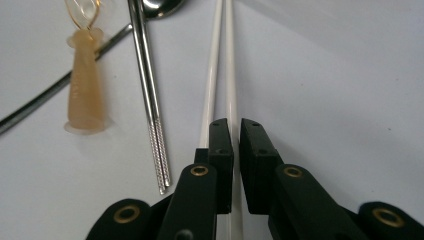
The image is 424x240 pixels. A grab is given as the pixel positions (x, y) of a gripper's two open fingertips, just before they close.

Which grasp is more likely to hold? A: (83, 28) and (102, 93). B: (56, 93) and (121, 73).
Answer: B

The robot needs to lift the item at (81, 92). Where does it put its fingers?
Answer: [[62, 87], [115, 69]]

